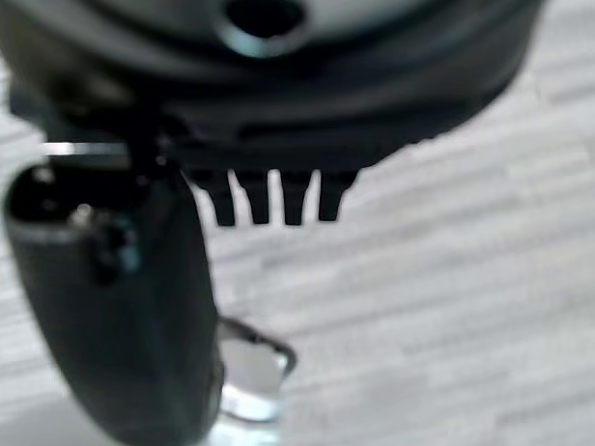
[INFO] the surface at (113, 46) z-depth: 38 mm
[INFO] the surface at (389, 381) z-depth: 548 mm
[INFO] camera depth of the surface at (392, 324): 566 mm
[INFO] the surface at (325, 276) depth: 594 mm
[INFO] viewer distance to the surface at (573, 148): 603 mm
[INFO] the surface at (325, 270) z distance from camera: 597 mm
